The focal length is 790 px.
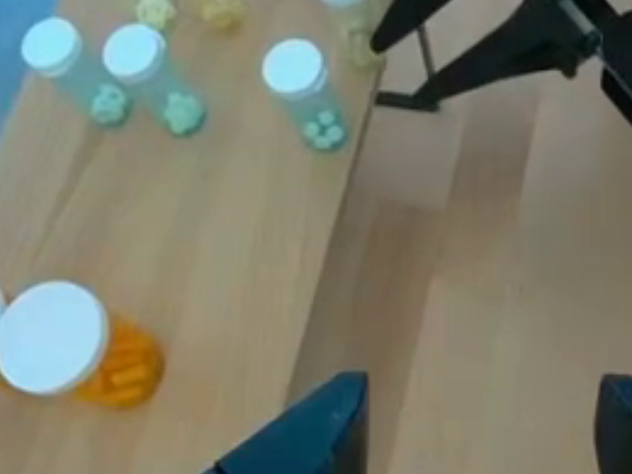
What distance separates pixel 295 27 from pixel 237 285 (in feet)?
0.471

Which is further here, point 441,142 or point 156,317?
point 441,142

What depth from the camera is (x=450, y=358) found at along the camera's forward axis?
0.492 metres

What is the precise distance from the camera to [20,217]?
1.392 ft

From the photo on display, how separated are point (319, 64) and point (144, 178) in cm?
12.3

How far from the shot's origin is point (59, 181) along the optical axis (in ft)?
1.403

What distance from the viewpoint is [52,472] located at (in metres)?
0.371

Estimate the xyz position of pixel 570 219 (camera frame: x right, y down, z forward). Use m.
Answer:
(0.168, -0.011, 0.507)

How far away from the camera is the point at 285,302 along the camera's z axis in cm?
37.5

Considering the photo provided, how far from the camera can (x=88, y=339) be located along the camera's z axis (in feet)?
1.048

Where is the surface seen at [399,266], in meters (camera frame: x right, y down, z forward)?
(0.057, 0.020, 0.524)

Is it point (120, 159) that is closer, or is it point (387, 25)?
point (387, 25)

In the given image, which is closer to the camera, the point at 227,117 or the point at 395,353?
the point at 227,117

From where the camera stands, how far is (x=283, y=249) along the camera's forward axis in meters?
0.385

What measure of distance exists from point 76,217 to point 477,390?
25.3cm

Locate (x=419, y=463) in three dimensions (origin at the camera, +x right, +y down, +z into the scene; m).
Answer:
(0.064, 0.139, 0.473)

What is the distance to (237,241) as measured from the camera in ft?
1.287

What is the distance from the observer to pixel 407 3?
0.384 m

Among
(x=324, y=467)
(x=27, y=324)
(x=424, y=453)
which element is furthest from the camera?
(x=424, y=453)

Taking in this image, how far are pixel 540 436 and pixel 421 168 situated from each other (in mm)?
199

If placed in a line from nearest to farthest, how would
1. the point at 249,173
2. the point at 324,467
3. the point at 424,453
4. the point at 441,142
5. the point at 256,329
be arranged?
the point at 324,467
the point at 256,329
the point at 249,173
the point at 424,453
the point at 441,142

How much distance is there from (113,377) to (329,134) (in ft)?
0.496

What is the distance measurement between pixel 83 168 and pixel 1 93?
1413mm
